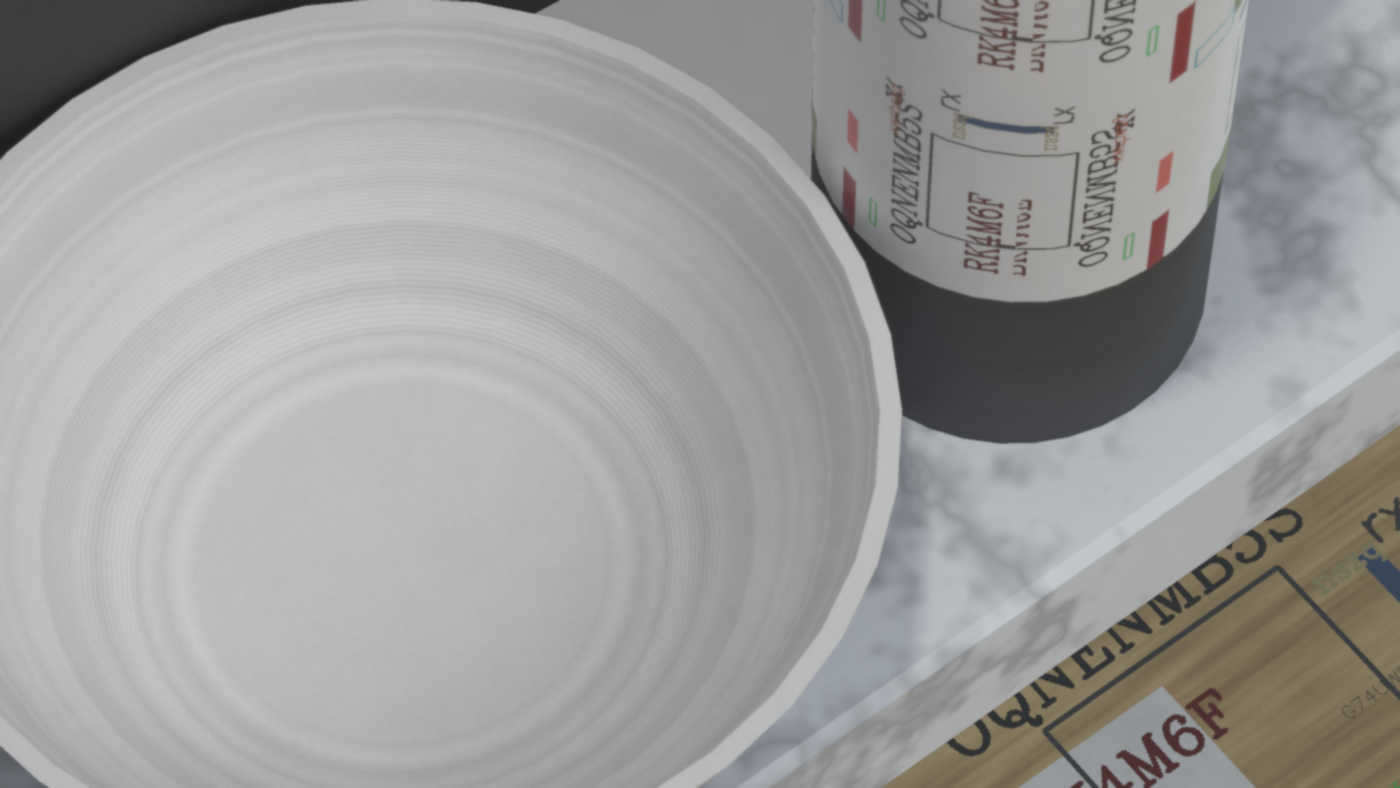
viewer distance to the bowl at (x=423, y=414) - 798 mm
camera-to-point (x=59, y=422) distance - 783 mm
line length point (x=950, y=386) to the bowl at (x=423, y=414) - 78 mm
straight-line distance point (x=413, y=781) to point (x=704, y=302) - 83 mm
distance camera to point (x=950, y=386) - 788 mm
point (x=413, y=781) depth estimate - 766 mm
